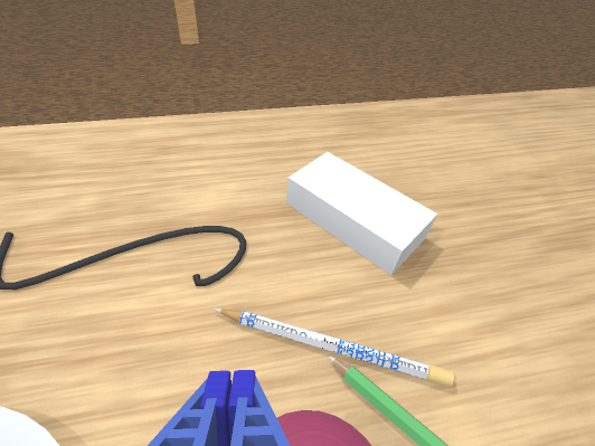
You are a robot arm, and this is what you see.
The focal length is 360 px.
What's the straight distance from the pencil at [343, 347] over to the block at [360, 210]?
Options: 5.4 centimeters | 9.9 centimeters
9.9 centimeters
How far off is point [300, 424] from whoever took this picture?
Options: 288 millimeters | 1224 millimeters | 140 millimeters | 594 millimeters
140 millimeters
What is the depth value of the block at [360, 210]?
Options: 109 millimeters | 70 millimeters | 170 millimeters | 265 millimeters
265 millimeters
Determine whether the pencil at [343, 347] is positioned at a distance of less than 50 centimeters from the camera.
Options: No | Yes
Yes
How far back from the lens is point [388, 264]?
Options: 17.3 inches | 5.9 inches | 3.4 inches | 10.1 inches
10.1 inches
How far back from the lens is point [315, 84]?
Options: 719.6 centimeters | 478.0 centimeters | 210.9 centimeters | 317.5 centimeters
210.9 centimeters
